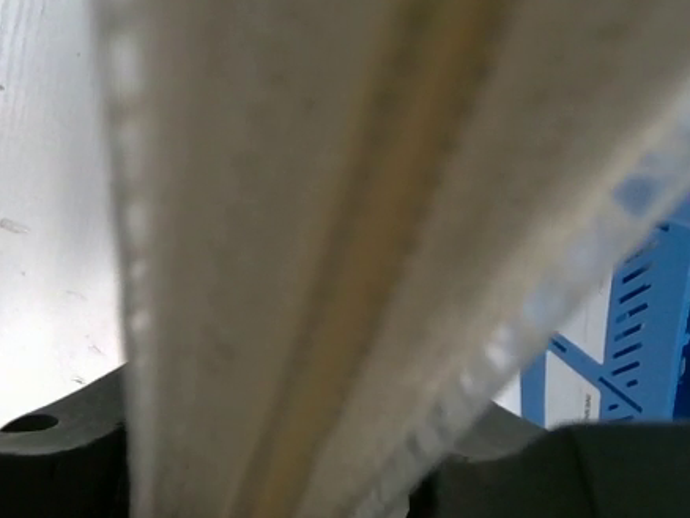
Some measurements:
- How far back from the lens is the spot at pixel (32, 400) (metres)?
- It's roughly 0.338 metres from the lens.
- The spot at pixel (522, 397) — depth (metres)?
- 0.452 metres, roughly.
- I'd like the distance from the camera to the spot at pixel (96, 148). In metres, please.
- Maybe 0.300 metres.
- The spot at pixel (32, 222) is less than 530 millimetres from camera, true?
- Yes
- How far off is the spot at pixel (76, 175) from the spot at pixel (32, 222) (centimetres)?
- Just about 3.3 centimetres.
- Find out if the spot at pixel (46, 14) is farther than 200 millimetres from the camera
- Yes
